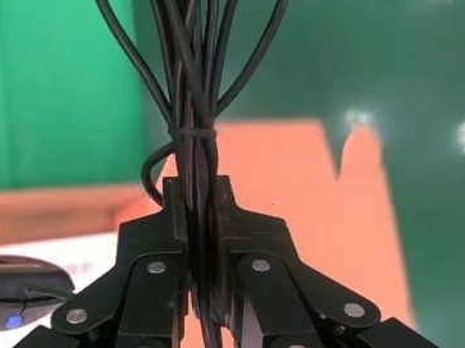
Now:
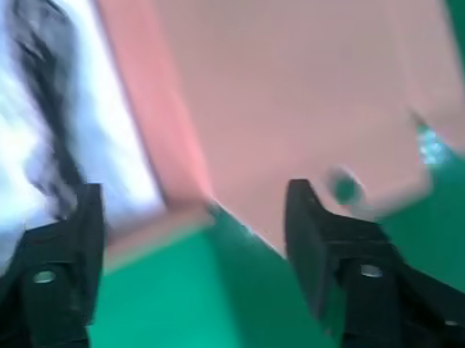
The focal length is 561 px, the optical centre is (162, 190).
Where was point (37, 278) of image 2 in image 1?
on the gripper
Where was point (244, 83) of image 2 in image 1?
out of view
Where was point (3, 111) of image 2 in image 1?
out of view
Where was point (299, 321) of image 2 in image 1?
out of view
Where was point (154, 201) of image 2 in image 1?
out of view
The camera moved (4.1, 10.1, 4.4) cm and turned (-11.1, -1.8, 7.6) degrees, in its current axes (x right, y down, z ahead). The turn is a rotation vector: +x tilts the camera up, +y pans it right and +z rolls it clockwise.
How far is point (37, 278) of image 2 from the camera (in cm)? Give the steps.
Same point in image 1: it moves with the camera, so can't triangulate
Depth by eye ≈ 11.4 cm
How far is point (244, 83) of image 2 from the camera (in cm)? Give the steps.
Same point in image 1: out of view, so can't triangulate
Depth by eye ≈ 35.1 cm
